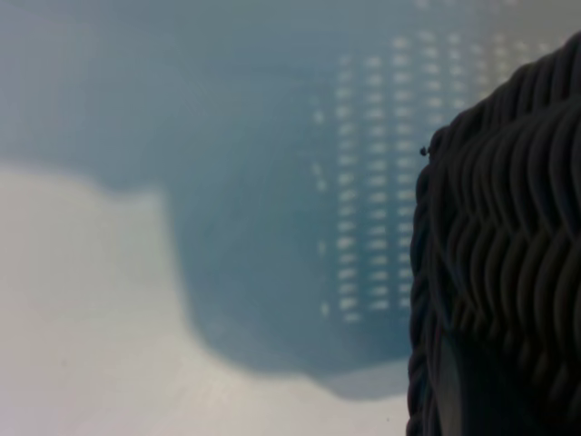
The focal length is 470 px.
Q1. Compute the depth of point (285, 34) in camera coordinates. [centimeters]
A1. The depth is 17.4 centimeters.

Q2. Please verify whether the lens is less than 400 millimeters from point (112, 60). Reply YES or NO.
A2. YES

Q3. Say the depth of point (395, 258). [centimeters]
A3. Its depth is about 21.0 centimeters.

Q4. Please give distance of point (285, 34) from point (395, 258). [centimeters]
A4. My estimate is 10.5 centimeters.

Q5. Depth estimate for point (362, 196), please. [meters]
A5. About 0.198 meters.

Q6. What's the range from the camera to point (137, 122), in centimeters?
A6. Estimated at 16.2 centimeters.

